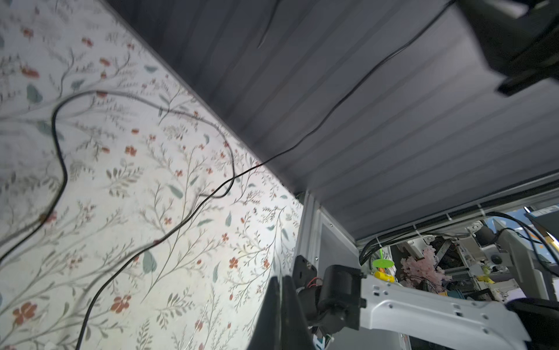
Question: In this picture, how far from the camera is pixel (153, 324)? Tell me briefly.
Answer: It's 9.8 inches away.

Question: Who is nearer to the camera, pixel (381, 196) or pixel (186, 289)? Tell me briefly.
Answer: Pixel (186, 289) is closest.

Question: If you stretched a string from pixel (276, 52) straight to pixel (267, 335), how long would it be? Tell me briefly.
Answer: Somewhere around 18.9 inches.

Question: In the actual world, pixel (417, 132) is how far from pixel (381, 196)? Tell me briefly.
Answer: That's roughly 7.9 inches.

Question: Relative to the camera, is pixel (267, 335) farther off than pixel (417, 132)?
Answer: No

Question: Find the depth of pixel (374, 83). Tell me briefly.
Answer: Pixel (374, 83) sits about 16.5 inches away.

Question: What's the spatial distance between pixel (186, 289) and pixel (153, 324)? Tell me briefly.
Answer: About 2.0 inches.

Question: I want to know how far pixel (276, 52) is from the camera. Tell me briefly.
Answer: It's roughly 17.2 inches from the lens.

